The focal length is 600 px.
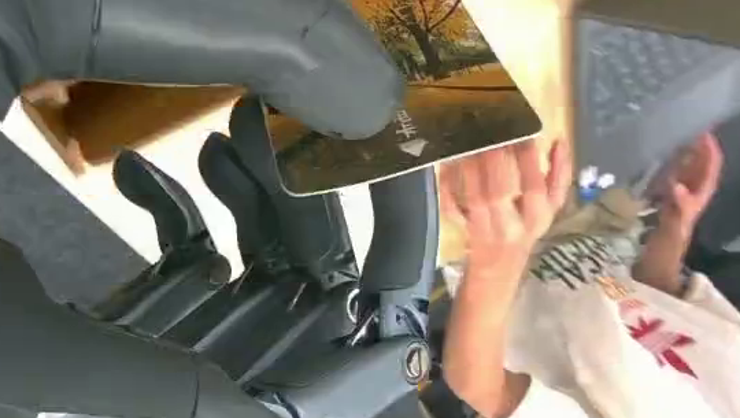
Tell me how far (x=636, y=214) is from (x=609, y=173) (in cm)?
36.0

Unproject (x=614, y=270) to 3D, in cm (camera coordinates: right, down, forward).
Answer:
(38.0, 9.6, 90.4)

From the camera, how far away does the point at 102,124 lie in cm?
23.3

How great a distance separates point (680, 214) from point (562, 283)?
0.685ft

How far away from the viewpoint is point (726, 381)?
792 mm

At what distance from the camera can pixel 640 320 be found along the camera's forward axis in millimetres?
852

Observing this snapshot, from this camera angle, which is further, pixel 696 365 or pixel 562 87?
pixel 696 365

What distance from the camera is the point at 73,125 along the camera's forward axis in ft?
0.77

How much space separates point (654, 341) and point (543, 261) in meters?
0.19

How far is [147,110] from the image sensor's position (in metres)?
0.23

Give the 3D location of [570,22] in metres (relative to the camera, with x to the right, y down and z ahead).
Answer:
(0.160, -0.148, 0.474)

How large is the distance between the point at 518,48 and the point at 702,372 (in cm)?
59.8

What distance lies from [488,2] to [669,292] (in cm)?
73.1

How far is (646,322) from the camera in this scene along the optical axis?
850mm

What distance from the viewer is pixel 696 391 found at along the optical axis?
30.47 inches

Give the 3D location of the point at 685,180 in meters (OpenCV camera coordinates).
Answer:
(0.450, -0.041, 0.832)

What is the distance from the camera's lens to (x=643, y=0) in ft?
1.36

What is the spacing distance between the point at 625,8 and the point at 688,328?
62.1cm

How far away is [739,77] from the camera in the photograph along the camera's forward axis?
1.969 feet
